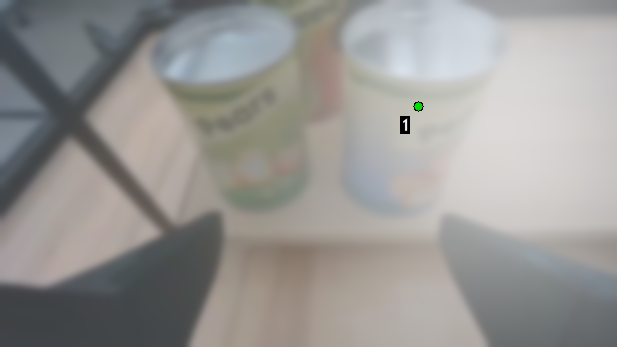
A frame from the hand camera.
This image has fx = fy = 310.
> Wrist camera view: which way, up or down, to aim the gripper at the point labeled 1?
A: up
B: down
A
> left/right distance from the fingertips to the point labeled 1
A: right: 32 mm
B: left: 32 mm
A
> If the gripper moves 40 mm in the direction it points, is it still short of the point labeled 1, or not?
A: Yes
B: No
B
